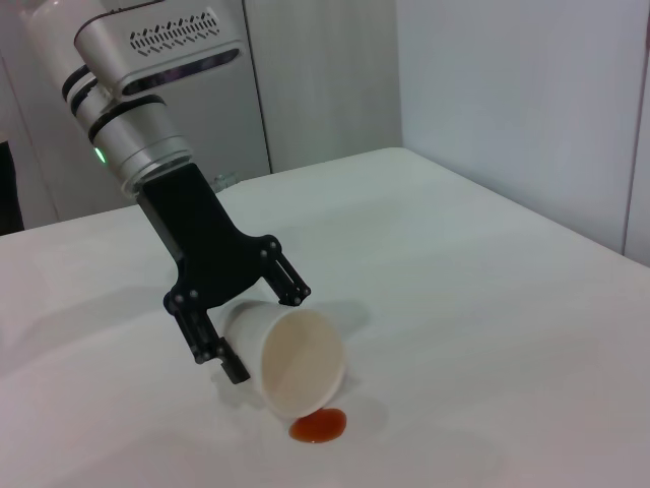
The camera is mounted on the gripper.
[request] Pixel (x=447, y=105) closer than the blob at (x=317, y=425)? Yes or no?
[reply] no
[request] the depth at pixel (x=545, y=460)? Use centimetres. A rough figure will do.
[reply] 38 centimetres
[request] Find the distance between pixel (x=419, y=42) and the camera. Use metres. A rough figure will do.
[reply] 0.85 metres
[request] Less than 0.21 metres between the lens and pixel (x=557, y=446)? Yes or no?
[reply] no
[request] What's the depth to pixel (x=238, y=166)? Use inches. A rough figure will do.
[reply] 63 inches
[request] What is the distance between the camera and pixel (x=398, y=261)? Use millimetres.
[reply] 620 millimetres
